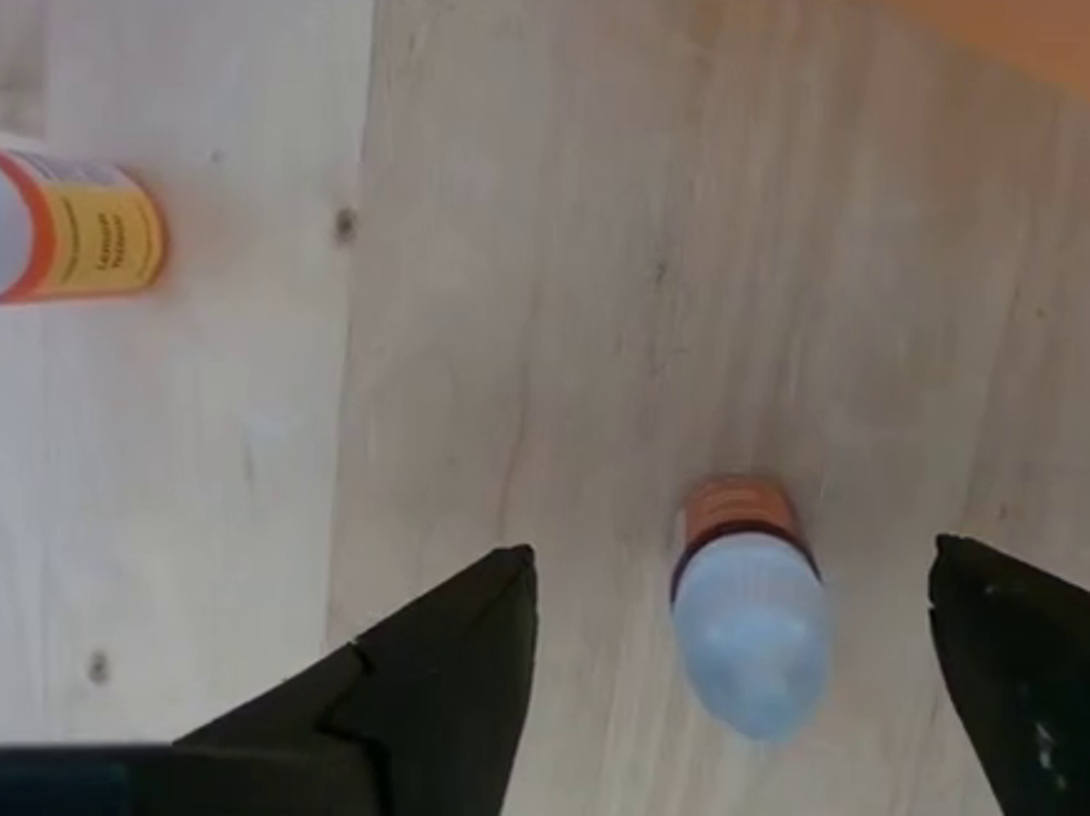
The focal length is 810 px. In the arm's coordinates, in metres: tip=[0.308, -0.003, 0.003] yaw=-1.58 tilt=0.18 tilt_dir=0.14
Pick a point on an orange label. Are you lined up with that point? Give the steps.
Orange label: at (739, 505)
Spot straight below the gripper: (727, 560)
Error right in the picture ≈ 0.002 m
Error up in the picture ≈ 0.007 m
Picture right, in the arm's axes = (cos(yaw), sin(yaw)) = (cos(-1.58), sin(-1.58)) = (-0.009, -1.000)
Picture up, in the arm's axes = (-sin(yaw), cos(yaw)) = (1.000, -0.009)
Move = error right × picture right + error up × picture up = 0.002 × (-0.009, -1.000) + 0.007 × (1.000, -0.009) = (0.007, -0.002) m
New position = tip + move = (0.308, -0.003) + (0.007, -0.002) = (0.315, -0.005) m
Distance to move = √(0.007² + (-0.002)²) = 0.007 m
Lined up (within 0.02 m)? 0.007 < 0.02, so yes
